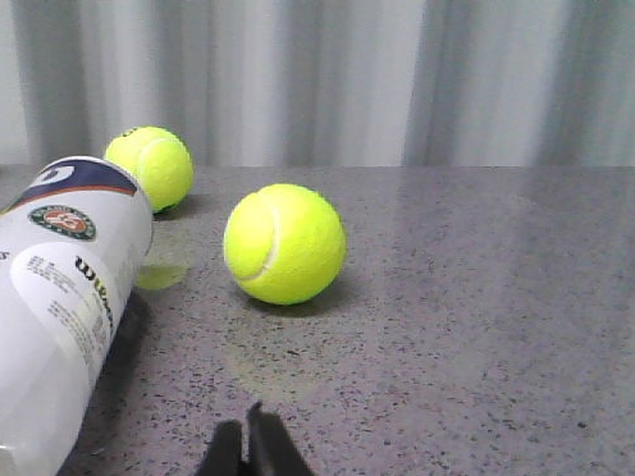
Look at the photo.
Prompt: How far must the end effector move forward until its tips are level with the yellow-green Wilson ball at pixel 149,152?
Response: Around 36.2 cm forward.

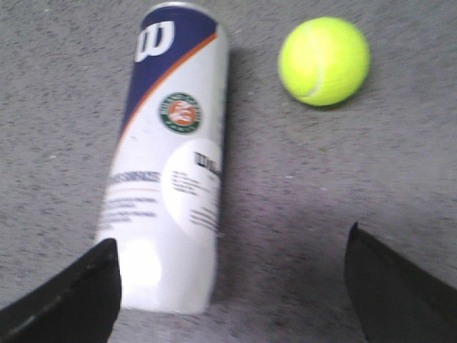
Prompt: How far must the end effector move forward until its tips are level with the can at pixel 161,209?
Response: Around 7.9 cm forward.

